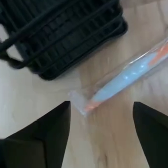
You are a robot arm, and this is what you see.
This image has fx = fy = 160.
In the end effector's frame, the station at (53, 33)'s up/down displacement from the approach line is two inches up.
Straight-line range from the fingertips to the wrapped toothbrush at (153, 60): two inches.
